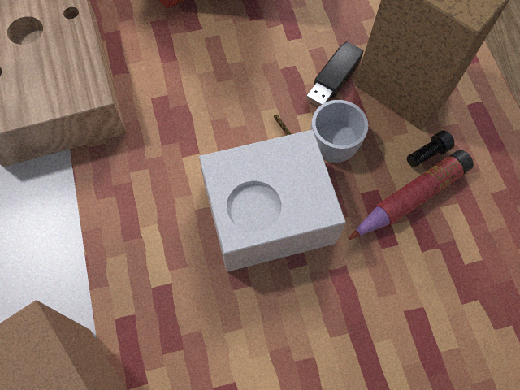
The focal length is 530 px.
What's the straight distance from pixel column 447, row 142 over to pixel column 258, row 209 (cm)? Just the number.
12.1
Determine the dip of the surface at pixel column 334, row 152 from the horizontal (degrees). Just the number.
88
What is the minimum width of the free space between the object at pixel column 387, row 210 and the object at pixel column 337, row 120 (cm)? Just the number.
3.2
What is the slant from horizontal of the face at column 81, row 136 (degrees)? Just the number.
90
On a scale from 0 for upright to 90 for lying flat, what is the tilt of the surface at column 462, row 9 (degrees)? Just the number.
90
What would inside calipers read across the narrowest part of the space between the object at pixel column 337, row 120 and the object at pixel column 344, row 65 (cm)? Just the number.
0.7
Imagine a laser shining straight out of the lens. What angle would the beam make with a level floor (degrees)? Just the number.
67
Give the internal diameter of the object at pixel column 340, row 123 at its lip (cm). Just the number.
2.8
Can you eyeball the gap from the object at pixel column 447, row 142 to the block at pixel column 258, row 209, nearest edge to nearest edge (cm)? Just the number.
5.5
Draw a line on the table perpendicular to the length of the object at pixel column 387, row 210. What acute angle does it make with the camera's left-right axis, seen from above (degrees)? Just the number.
53
